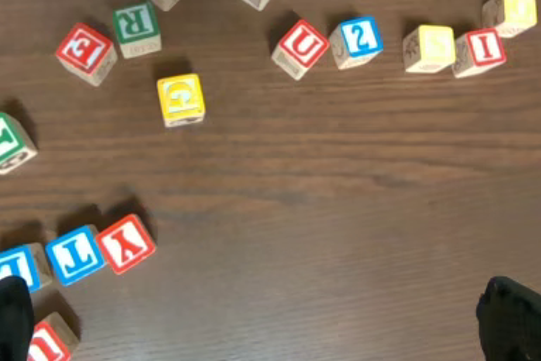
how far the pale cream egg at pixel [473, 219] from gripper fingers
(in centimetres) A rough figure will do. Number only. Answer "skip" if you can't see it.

skip

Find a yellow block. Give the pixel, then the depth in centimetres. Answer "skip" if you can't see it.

[430, 47], 37 cm

